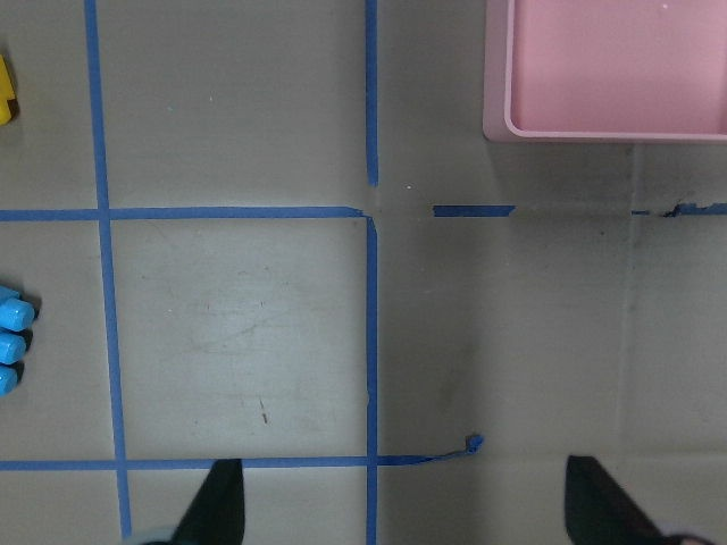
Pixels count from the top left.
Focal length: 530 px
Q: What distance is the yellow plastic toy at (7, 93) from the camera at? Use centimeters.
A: 45.1 cm
